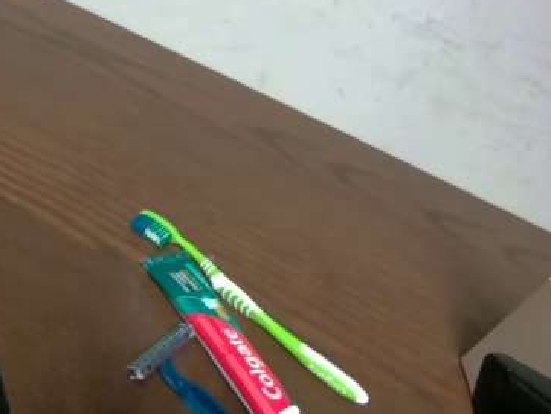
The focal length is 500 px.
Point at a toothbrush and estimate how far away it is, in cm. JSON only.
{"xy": [151, 226], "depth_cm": 33.1}
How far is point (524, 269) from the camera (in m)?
0.506
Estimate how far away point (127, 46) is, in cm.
55.8
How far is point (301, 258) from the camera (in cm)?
38.3
